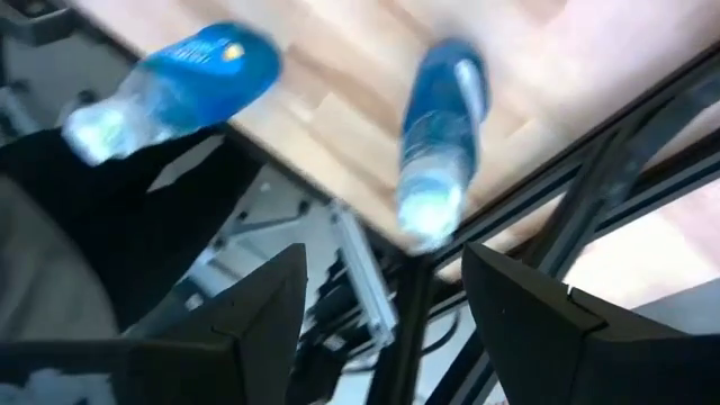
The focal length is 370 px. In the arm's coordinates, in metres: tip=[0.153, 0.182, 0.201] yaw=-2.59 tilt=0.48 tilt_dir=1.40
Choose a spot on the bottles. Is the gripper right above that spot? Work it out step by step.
Bottles: at (433, 169)
Spot straight below the gripper: (440, 128)
Gap right in the image ≈ 0.003 m
Gap up in the image ≈ -0.005 m
Image right, in the arm's axes = (cos(yaw), sin(yaw)) = (cos(-2.59), sin(-2.59)) = (-0.852, -0.524)
Image up, in the arm's axes = (-sin(yaw), cos(yaw)) = (0.524, -0.852)
Move = gap right × image right + gap up × image up = 0.003 × (-0.852, -0.524) + (-0.005) × (0.524, -0.852) = (-0.005, 0.003) m
New position = tip + move = (0.153, 0.182) + (-0.005, 0.003) = (0.148, 0.185) m
Length of the move = √((-0.005)² + 0.003²) = 0.006 m
Lined up (within 0.02 m)? 0.006 < 0.02, so yes
